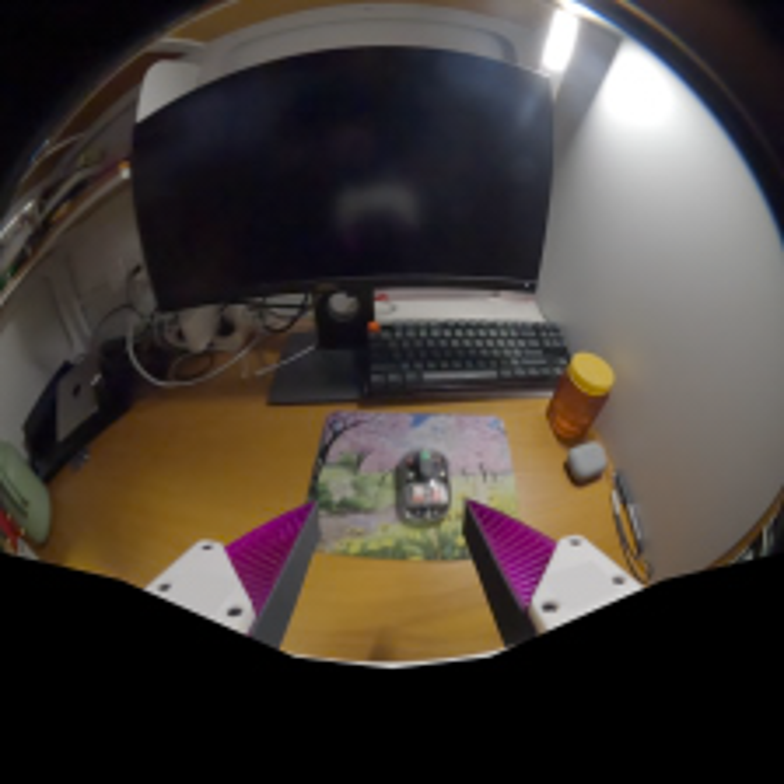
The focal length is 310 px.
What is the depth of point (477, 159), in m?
0.26
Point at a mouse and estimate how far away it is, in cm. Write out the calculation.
Pixel: (421, 488)
Endpoints: (397, 486), (449, 486)
Span in pixels = 449 - 397 = 52 px
True span ≈ 6.1 cm
Depth = focal length * true span / span in pixels = 310 * 6.1 / 52 = 36.4 cm
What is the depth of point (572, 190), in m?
0.37
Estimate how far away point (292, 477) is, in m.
0.38
